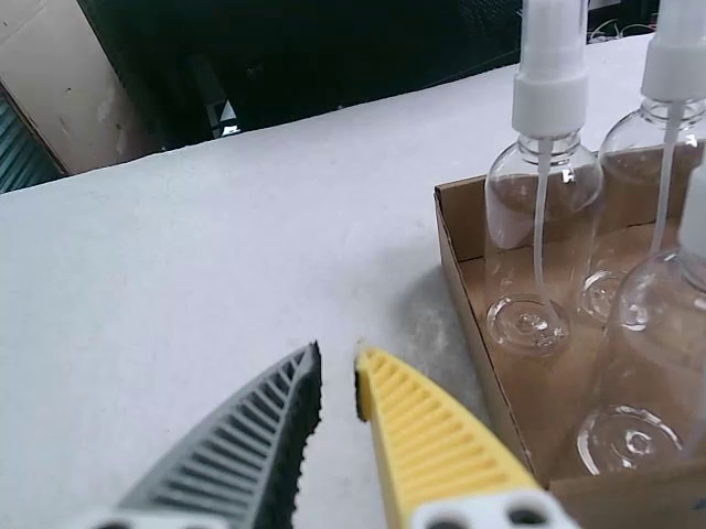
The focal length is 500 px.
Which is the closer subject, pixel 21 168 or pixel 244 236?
pixel 244 236

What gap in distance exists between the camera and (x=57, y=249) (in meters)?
0.461

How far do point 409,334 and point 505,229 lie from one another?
0.349 feet

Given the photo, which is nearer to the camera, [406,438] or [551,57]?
[406,438]

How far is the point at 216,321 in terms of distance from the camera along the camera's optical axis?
0.357 metres

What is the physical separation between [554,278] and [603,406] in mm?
71

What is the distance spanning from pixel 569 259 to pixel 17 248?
486mm

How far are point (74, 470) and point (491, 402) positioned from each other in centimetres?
24.0

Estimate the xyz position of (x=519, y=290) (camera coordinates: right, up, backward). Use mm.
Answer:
(88, -13, -267)

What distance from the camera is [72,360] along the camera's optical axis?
35.5 centimetres

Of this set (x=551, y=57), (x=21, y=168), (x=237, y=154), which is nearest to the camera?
(x=551, y=57)

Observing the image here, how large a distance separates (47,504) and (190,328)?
130mm

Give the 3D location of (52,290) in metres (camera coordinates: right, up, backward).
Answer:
(-0.254, -0.021, -0.419)

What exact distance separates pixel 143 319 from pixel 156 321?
1.2 cm

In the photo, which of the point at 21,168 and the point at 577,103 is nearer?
the point at 577,103

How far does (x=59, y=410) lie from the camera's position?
1.067 feet

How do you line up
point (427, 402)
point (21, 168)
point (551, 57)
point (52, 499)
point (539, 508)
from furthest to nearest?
1. point (21, 168)
2. point (52, 499)
3. point (551, 57)
4. point (427, 402)
5. point (539, 508)

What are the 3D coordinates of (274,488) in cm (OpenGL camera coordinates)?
(-1.4, -3.8, -8.6)

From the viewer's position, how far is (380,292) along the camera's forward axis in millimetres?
348

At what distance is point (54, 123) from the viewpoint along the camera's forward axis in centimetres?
171.4

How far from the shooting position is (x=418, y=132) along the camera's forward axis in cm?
49.4

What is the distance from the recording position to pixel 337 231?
405 mm

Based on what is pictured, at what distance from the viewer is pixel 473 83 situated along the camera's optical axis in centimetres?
54.8
